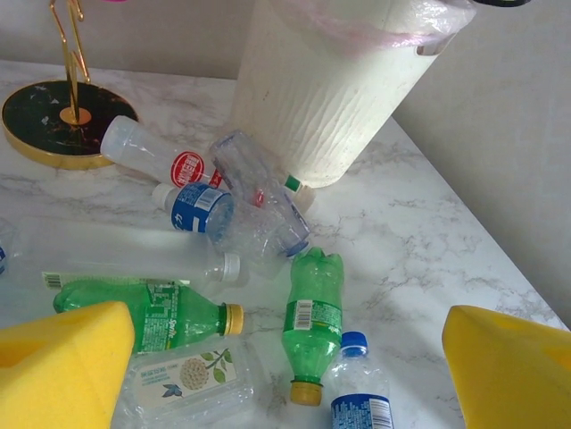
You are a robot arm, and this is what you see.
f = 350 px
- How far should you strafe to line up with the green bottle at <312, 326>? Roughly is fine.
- Should be 1 in right.
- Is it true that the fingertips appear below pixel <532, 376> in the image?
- No.
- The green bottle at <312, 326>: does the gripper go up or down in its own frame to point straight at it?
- It's down.
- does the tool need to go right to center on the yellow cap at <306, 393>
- Yes.
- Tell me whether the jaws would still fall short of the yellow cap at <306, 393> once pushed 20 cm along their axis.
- No.
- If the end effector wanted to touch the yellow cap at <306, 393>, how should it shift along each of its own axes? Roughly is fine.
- Shift 1 in right, 9 in down and 5 in forward.
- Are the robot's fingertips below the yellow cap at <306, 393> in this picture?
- No.
